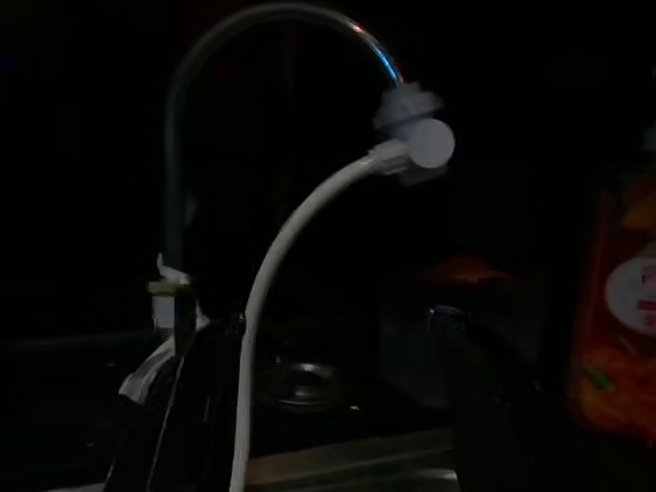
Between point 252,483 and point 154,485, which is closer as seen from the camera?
point 154,485

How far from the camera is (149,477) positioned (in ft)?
0.208

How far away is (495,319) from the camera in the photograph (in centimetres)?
46.6

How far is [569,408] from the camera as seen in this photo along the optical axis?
0.442m

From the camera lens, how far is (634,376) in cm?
41.5

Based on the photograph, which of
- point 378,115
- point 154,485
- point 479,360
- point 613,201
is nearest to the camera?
point 154,485

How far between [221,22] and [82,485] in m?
0.310

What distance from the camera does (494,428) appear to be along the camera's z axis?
8.0 centimetres

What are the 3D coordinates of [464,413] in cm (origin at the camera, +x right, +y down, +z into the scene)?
(2.2, 2.8, 9.2)

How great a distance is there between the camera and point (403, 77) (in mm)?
336

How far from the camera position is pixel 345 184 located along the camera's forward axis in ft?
1.048

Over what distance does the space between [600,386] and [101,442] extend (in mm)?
369

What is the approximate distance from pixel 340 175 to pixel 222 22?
123mm

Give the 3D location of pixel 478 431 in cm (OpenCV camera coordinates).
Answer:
(2.3, 2.9, 8.6)

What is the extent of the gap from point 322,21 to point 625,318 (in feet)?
0.991

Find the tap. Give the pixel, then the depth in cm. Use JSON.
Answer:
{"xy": [277, 11], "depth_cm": 33.3}

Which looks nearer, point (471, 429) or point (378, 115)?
point (471, 429)

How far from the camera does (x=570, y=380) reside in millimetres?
440
